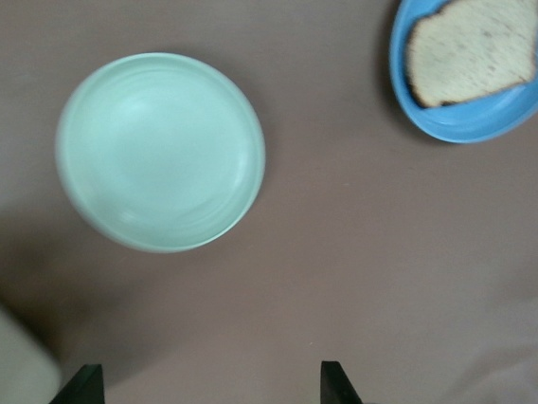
Input: How wide should I open the fingers to get around the round pale mint-green plate? Measure in inches.
Output: 8.5 in
Input: Depth estimate for the round pale mint-green plate, please. Measure in inches.
Output: 15.0 in
